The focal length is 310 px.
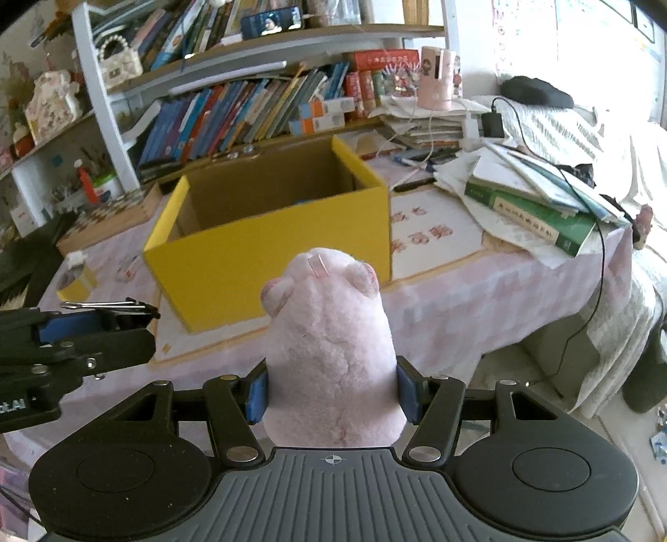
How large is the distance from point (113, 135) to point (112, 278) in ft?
1.35

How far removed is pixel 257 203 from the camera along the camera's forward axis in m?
0.47

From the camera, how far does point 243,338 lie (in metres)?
0.32

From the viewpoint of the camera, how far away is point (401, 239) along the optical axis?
0.41 metres

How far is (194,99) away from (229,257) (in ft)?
2.16

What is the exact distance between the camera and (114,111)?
585mm

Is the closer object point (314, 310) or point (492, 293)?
point (314, 310)

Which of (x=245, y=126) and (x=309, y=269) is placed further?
(x=245, y=126)

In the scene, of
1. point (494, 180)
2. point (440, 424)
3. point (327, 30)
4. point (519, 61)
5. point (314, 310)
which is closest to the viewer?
point (440, 424)

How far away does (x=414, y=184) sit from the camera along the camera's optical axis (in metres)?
0.52

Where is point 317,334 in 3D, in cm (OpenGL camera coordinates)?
(-0.6, -1.7, -11.1)

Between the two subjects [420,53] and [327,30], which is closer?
[327,30]

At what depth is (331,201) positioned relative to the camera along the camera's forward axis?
0.27m

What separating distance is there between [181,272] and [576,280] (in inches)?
22.11

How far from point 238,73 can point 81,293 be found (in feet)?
2.07

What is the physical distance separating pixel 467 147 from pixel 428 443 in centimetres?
70.5

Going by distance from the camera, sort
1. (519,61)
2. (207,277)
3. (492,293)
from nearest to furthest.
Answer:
1. (207,277)
2. (492,293)
3. (519,61)

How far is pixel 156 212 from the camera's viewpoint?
62.6 centimetres

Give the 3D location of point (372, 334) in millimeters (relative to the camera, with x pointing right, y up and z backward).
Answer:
(14, -17, -115)

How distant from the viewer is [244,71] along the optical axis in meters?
0.63

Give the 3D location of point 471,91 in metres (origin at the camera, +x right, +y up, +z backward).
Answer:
(0.579, 0.837, -1.034)

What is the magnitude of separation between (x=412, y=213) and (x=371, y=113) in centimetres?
41.7

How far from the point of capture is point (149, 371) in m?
0.29
